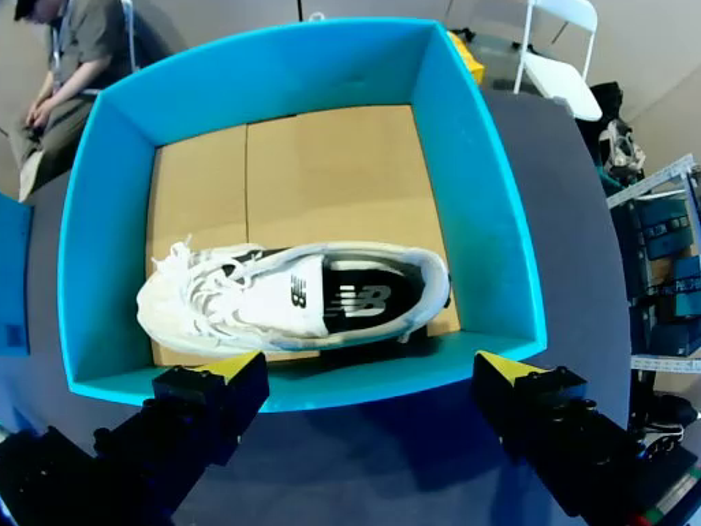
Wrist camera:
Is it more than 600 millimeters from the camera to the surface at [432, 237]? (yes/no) no
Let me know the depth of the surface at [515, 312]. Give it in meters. The z-distance from the camera to the surface at [515, 312] is 0.177 meters.
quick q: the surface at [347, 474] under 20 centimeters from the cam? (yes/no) no
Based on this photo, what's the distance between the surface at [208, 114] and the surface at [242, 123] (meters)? The real-world distance between the surface at [208, 114] and the surface at [242, 123] is approximately 0.048 meters.
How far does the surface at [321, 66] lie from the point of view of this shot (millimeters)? The depth of the surface at [321, 66] is 246 millimeters.
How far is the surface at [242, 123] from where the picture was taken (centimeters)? The surface at [242, 123] has a depth from the camera of 31.4 centimeters.
